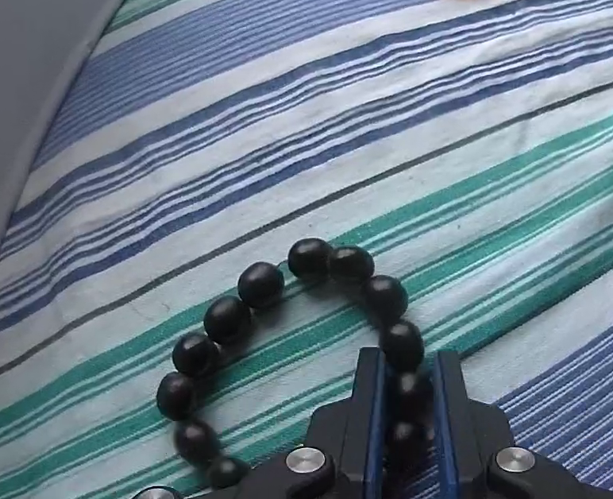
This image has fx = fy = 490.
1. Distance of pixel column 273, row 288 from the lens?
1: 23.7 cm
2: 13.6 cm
2
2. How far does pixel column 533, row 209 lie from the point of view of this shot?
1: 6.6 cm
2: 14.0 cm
2
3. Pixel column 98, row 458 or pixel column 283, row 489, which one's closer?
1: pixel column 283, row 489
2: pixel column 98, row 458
1
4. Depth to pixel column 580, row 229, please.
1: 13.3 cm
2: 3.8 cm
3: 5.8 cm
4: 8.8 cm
1
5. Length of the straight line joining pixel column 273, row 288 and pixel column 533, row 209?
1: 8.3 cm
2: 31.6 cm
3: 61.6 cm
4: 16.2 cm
1
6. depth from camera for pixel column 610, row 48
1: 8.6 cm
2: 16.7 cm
2
